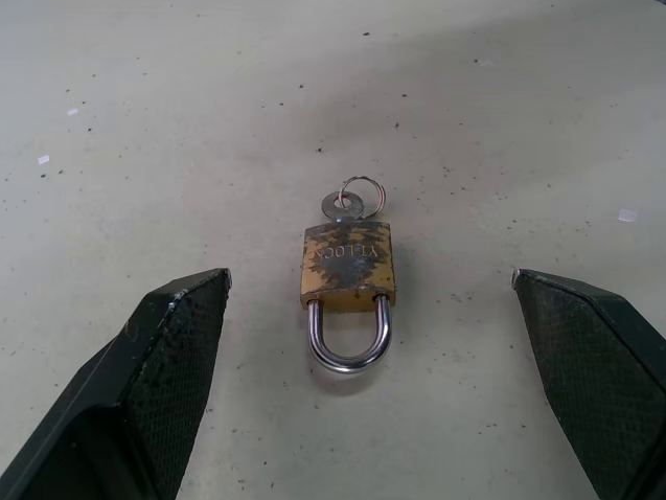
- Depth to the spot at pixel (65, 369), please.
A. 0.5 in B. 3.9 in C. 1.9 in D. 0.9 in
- B
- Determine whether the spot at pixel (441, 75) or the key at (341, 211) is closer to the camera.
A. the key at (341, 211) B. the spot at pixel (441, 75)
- A
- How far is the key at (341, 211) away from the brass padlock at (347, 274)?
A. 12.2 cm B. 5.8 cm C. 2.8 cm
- C
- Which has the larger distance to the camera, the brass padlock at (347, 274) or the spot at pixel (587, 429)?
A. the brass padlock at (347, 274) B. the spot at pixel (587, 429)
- A
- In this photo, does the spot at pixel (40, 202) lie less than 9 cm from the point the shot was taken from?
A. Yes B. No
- B
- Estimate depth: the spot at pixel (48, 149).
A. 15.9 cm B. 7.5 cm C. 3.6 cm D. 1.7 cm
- A
